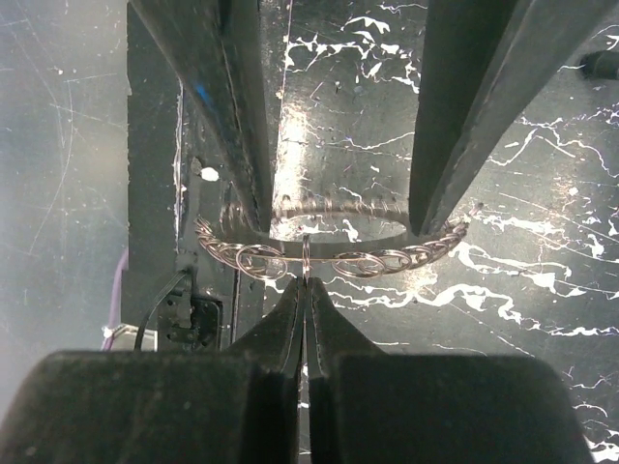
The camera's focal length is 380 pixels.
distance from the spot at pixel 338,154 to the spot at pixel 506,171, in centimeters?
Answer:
Around 14.4 centimeters, point to point.
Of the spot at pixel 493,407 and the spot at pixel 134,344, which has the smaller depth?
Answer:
The spot at pixel 493,407 is closer.
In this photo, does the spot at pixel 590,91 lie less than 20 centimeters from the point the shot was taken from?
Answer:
no
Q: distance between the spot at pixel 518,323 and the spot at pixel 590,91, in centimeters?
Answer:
Around 20.4 centimeters, point to point.
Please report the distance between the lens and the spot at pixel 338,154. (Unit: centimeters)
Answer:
The camera is 34.1 centimeters from the spot at pixel 338,154.
